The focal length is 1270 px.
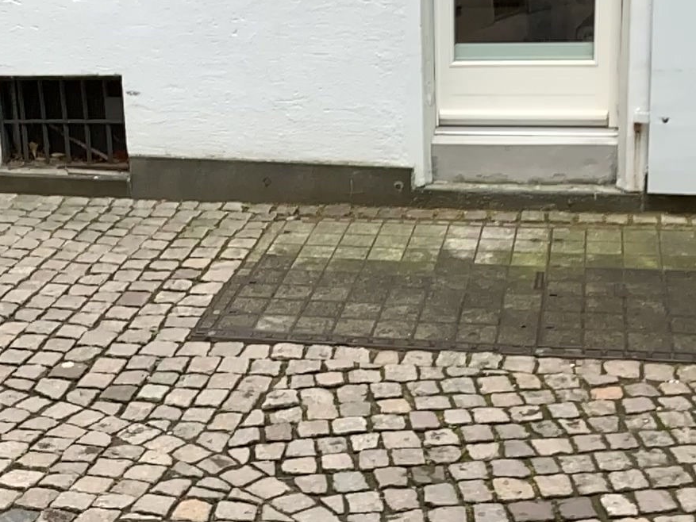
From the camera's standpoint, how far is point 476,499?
305cm

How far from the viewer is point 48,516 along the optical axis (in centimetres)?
297

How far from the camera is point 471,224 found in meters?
4.82

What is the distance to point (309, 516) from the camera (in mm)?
2987

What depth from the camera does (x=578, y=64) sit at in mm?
4968

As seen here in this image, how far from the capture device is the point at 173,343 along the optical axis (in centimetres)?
398

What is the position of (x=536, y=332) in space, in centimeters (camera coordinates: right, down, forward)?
(58, 22, 394)

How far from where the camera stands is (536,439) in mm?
3316

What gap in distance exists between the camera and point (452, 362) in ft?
12.4

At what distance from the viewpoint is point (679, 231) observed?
4.68 metres
